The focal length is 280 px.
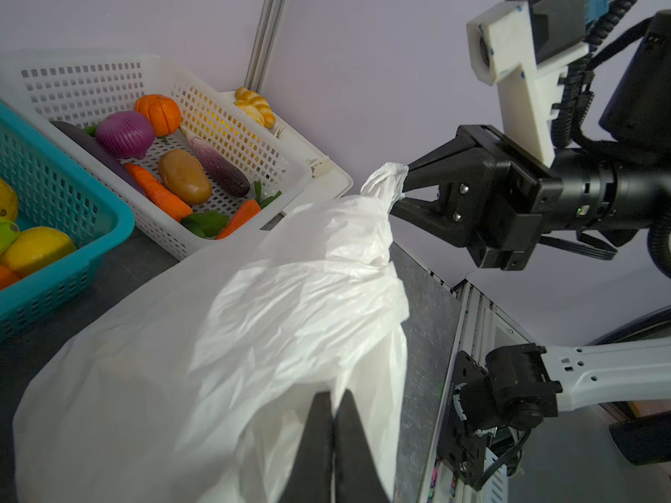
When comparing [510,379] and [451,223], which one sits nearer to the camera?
[451,223]

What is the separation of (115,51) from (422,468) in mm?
718

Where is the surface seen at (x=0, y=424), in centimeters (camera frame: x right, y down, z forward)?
(-27.8, 13.4, 22.7)

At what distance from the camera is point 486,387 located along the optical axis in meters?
0.42

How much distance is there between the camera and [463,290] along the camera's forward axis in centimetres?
69.4

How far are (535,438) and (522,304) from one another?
27.3 cm

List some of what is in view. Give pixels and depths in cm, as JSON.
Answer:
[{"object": "white plastic bag", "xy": [386, 182], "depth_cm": 19.6}]

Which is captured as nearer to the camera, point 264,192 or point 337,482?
point 337,482

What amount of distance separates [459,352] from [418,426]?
17.8 centimetres

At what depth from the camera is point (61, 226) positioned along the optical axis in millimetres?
304

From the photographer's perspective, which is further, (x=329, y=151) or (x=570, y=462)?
(x=329, y=151)

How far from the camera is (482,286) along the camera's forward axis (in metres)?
0.71

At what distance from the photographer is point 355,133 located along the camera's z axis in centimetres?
68.5

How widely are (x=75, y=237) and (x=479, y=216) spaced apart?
402 mm

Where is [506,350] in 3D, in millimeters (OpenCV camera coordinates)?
(239, 129, 406)

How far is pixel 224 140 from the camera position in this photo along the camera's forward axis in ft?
1.65

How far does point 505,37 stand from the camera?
0.478ft

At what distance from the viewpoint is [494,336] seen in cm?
63.3
